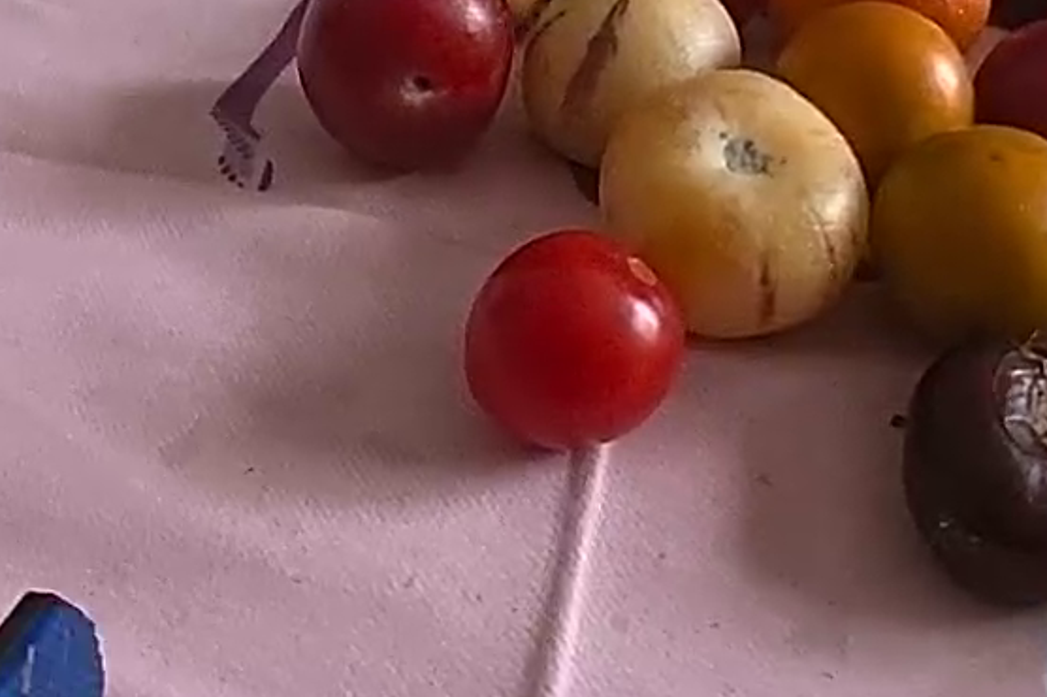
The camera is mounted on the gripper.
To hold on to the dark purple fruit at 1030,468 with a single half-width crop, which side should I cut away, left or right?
Left

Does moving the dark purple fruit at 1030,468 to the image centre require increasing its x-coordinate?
No

